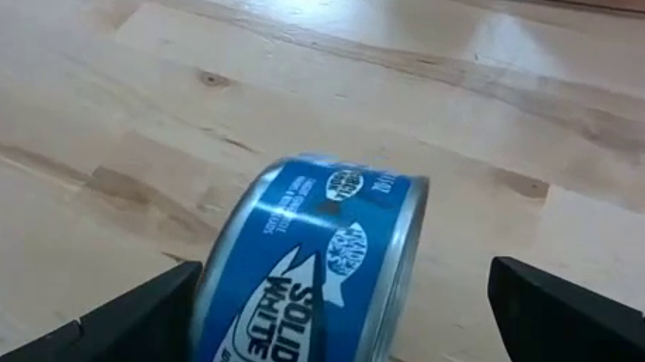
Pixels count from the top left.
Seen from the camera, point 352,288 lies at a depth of 3 inches.
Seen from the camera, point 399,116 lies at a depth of 8 inches.
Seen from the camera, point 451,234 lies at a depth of 7 inches.
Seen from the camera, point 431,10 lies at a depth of 9 inches.
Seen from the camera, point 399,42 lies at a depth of 9 inches.
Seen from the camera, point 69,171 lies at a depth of 8 inches.
